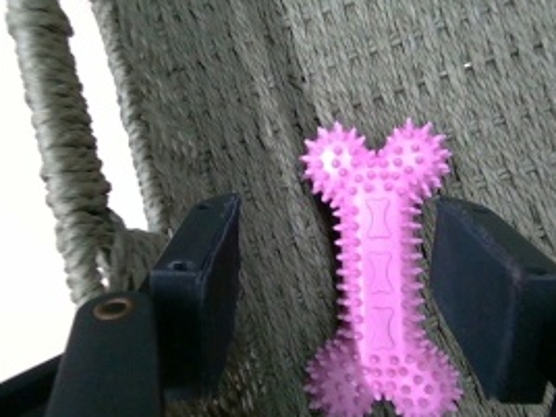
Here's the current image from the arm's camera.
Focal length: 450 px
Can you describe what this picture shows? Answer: A close-up view shows a pink, spiky, bone-shaped toy lying on a grey-green woven surface between two dark gripper fingers.
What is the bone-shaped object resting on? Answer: It is resting on a grey-green woven surface.
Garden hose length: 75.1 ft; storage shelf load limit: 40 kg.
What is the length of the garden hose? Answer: 75.1 ft
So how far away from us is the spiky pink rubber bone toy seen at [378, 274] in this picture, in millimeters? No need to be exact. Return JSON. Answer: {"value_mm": 167}
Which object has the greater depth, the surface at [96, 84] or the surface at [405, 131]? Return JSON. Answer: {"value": "surface at [96, 84]"}
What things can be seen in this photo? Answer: A pink spiky bone toy, a woven surface with a rope-like wrapped edge, and dark gripper fingers.
